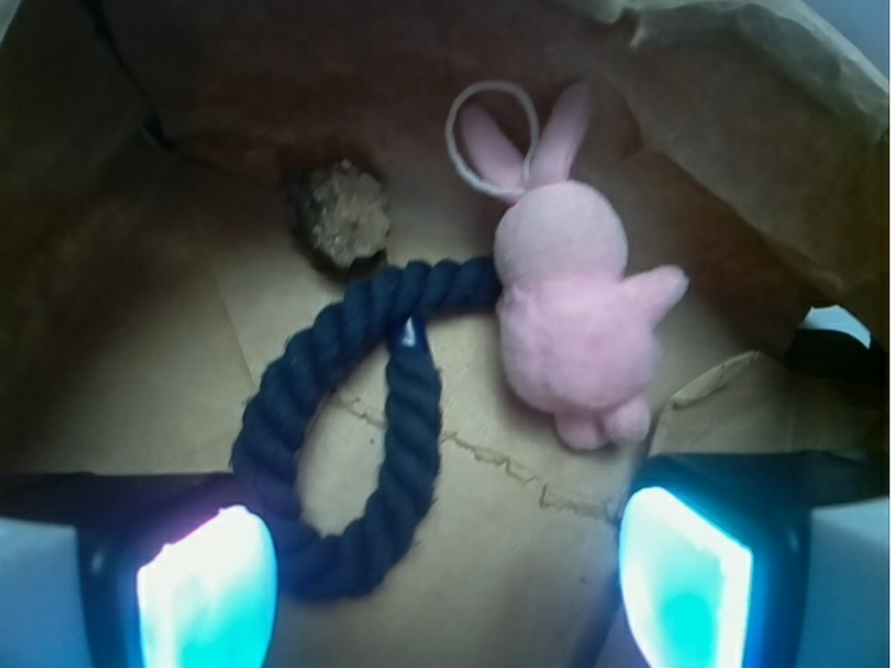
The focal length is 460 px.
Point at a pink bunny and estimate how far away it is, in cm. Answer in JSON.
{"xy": [579, 347], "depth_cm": 11.2}
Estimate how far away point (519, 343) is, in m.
0.120
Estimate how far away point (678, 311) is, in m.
0.154
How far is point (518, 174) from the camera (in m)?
0.125
